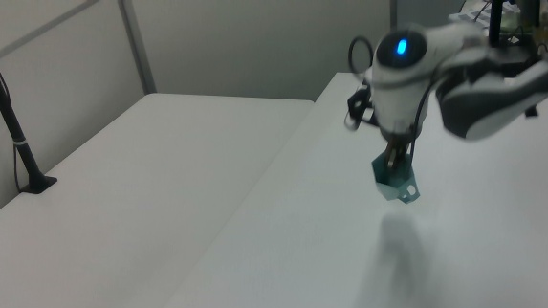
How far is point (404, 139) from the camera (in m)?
0.99
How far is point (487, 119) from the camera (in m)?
0.80
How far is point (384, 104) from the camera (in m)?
0.90
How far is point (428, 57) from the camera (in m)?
0.81
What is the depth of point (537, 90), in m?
0.79
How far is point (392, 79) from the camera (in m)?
0.82
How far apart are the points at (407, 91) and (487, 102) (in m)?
0.11
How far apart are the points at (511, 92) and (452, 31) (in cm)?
12.4
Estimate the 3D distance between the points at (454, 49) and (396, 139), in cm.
20.4
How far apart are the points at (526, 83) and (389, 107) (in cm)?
20.1
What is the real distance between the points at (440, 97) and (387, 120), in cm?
10.5
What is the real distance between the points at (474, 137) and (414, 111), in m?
0.11
